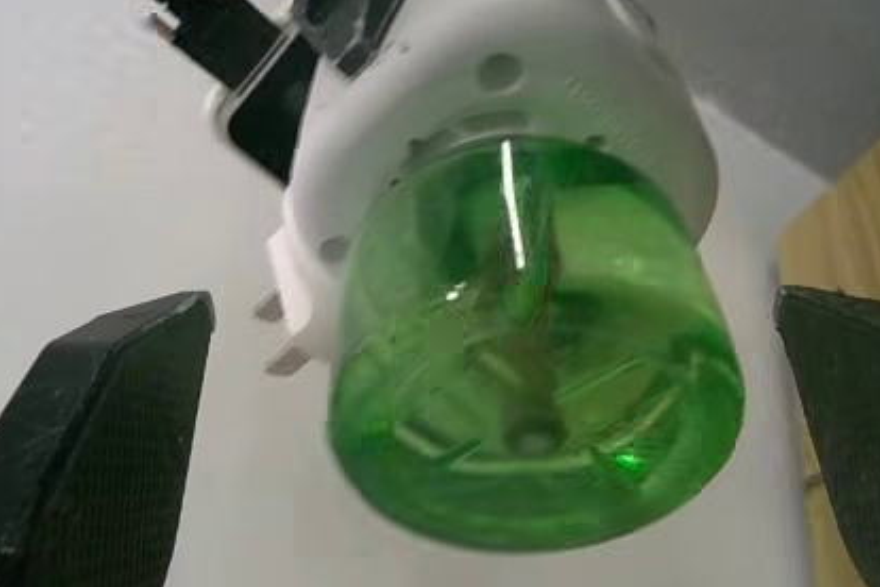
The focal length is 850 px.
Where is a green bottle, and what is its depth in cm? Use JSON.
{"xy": [540, 394], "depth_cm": 9.1}
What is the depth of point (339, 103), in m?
0.114
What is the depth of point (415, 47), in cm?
10.6
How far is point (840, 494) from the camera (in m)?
0.089
